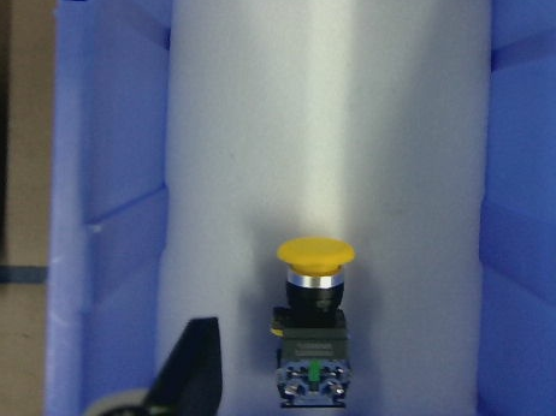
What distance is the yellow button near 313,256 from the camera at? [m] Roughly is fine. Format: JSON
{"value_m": 0.28}
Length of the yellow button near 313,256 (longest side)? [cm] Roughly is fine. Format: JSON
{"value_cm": 4}
